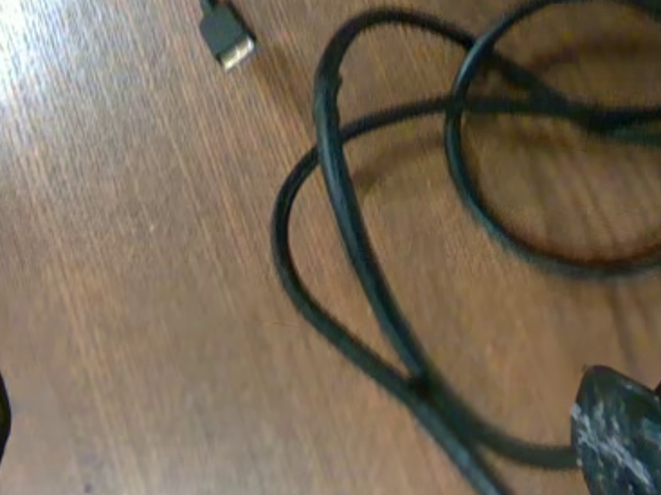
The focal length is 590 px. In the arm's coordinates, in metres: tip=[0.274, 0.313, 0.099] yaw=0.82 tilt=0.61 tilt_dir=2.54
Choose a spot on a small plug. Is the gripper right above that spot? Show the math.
Small plug: pixel (229, 38)
Where the gripper would land: (326, 338)
Offset right in the image ≈ -0.035 m
Offset up in the image ≈ 0.106 m
Image right, in the arm's axes = (cos(yaw), sin(yaw)) = (cos(0.82), sin(0.82)) = (0.682, 0.731)
Image up, in the arm's axes = (-sin(yaw), cos(yaw)) = (-0.731, 0.682)
Move = offset right × image right + offset up × image up = -0.035 × (0.682, 0.731) + 0.106 × (-0.731, 0.682) = (-0.101, 0.047) m
Goal = tip + move = (0.274, 0.313) + (-0.101, 0.047) = (0.173, 0.360) m
Length of the move = √((-0.101)² + 0.047²) = 0.111 m
Lined up (within 0.02 m)? 0.111 ≥ 0.02, so no
